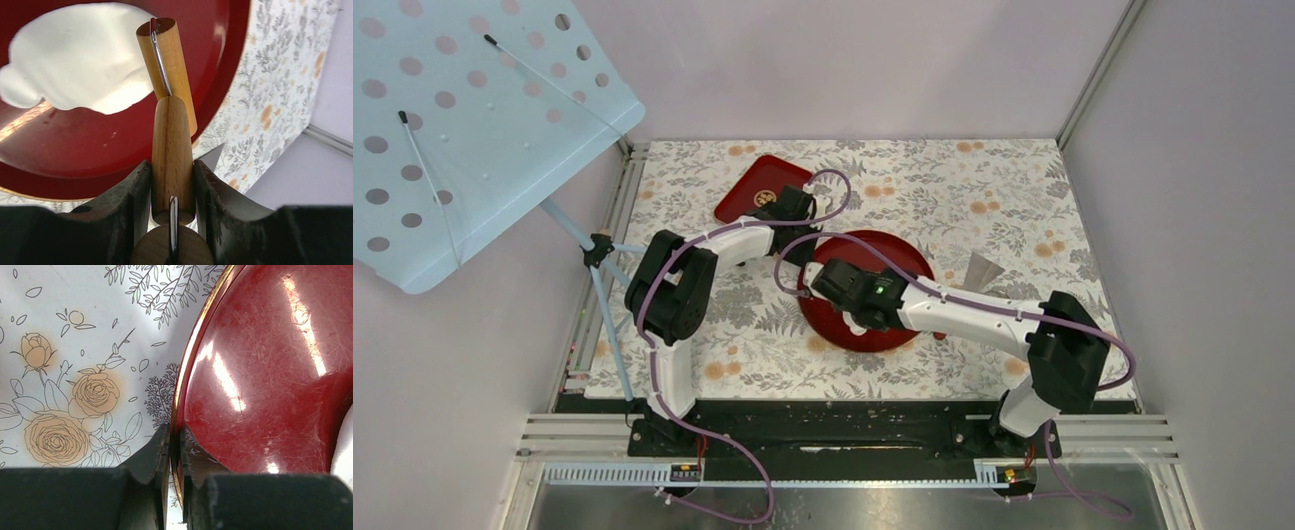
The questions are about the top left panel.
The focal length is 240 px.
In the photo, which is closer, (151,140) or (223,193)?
(223,193)

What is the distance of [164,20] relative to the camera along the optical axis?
0.16 meters

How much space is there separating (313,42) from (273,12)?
0.20m

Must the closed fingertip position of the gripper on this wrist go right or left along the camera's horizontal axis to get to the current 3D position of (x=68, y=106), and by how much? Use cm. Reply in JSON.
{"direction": "left", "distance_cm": 9.1}

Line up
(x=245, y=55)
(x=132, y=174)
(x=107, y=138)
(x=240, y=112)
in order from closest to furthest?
(x=132, y=174) → (x=107, y=138) → (x=245, y=55) → (x=240, y=112)

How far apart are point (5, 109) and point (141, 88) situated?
11.5 centimetres

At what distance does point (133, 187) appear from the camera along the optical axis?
9.6cm

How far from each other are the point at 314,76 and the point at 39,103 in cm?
60.3

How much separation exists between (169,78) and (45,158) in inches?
5.42

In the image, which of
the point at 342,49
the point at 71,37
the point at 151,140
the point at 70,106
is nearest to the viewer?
the point at 71,37

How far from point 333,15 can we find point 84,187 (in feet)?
1.88

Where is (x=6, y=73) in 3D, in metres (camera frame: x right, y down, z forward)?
(-0.119, -0.041, 0.164)

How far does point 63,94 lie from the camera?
19.6 cm

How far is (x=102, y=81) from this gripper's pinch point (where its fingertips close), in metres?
0.11

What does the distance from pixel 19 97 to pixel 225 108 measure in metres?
0.28

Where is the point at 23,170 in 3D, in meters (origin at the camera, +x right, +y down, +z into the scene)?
(-0.134, 0.034, 0.205)

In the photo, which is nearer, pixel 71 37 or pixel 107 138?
pixel 71 37

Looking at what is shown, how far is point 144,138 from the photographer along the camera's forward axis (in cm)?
28.8

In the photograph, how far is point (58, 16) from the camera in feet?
0.55

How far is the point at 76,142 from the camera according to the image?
228 millimetres

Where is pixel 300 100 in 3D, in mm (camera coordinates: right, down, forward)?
(307, -80, 592)

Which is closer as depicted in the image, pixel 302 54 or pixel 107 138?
pixel 107 138

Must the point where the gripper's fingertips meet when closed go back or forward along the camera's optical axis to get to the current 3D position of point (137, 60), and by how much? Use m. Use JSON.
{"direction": "forward", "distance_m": 0.065}

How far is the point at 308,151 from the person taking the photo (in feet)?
2.36

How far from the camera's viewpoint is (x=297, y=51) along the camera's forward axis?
45.8 centimetres

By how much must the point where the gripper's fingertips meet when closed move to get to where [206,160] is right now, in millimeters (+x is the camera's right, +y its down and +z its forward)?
(54, 29, 267)

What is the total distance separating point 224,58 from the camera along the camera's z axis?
0.30 meters
